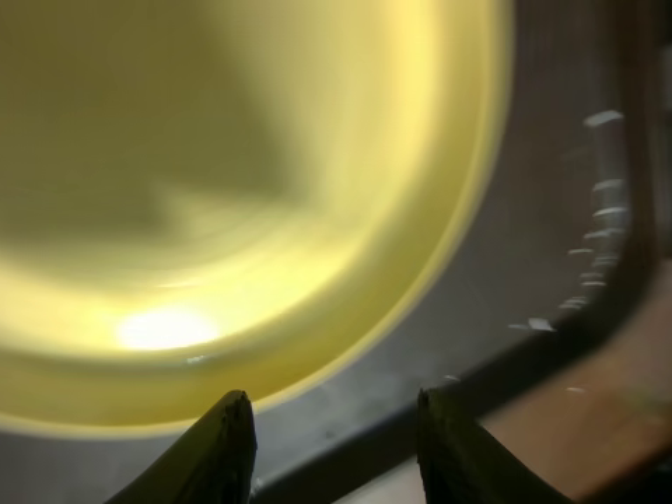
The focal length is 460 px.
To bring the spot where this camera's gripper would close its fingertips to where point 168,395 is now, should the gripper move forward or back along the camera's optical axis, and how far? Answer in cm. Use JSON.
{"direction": "forward", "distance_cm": 3.2}

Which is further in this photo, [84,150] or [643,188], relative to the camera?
[643,188]

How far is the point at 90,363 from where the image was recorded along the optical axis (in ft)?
0.394

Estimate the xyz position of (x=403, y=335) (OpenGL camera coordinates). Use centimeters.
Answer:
(2.5, -3.1, -16.8)

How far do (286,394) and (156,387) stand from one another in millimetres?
40

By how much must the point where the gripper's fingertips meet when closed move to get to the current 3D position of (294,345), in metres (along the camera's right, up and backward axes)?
(-0.011, 0.004, -0.049)

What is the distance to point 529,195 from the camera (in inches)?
6.72

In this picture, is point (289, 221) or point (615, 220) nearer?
point (289, 221)

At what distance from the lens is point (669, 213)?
0.591ft

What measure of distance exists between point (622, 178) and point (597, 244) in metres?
0.028

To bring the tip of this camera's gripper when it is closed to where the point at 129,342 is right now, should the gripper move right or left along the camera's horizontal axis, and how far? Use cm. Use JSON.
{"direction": "left", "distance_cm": 5.4}

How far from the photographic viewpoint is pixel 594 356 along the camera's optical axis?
21.0 cm

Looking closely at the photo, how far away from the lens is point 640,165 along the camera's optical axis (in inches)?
6.95

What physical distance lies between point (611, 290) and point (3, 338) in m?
0.215

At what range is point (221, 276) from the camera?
13.1cm

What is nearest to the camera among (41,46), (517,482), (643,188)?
(517,482)

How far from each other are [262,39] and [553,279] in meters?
0.143

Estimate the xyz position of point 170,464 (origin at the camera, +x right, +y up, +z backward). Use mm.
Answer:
(-23, -30, -63)

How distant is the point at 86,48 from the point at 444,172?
0.364 ft

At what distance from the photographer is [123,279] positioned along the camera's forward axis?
0.122 m

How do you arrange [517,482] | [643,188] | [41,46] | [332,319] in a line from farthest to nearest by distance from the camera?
[643,188] → [332,319] → [41,46] → [517,482]

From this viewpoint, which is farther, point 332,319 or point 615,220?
point 615,220

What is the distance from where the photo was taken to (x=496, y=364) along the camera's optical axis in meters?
0.185

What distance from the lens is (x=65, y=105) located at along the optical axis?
112 millimetres

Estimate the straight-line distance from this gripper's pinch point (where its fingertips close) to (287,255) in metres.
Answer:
0.056

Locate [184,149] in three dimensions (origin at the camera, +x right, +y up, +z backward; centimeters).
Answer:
(-4.1, 2.8, -12.1)

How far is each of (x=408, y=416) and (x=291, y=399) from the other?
4.9 cm
